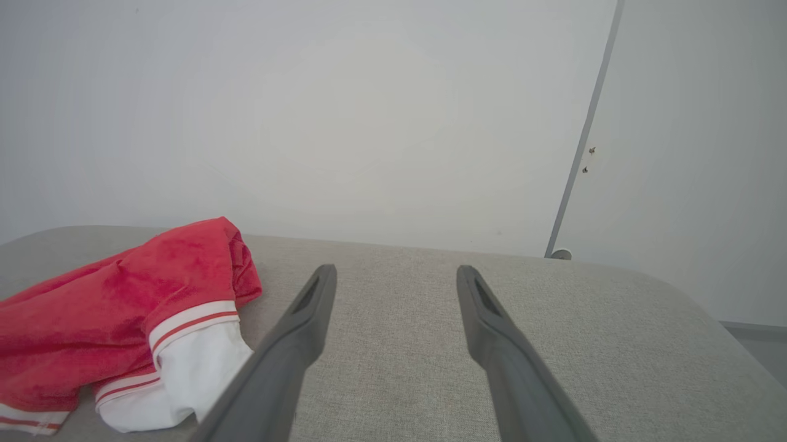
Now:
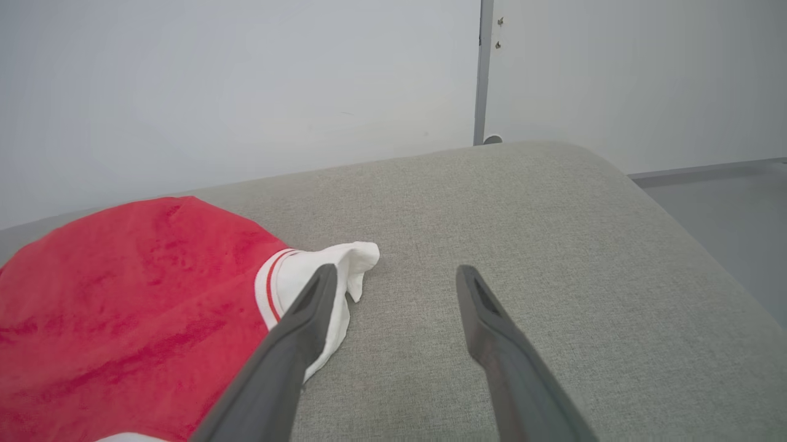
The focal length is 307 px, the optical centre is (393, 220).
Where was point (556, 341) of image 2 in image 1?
out of view
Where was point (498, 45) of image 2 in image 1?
[585, 170]
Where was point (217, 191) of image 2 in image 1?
[301, 245]
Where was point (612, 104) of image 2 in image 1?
[691, 245]
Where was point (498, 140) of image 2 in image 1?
[568, 255]
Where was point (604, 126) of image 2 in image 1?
[681, 265]
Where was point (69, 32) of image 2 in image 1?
[219, 81]
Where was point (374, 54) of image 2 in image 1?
[469, 154]
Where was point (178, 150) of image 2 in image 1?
[267, 196]
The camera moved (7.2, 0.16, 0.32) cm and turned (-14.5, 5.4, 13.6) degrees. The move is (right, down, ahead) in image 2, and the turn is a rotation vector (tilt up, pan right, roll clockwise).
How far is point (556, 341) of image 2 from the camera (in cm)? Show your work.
Match in image 1: out of view, so can't triangulate
Depth by eye ≈ 21.9 cm
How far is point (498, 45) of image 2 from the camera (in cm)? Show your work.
Match in image 1: (585, 170)
Lens distortion: small
With the camera's turn undone = (585, 170) rotated by (14.5, -5.4, -13.6) degrees = (536, 47)
Parallax in x = 536 - 498 = 38 px
Pixels from centre = 536 - 393 = 143 px
Depth = (focal length × move right - pixels from centre × move ahead) / parallax = (307 × 7.2 - 143 × 0.32) / 38 = (2210.4 - 45.76) / 38 = 2164.64 / 38 = 57.0 cm
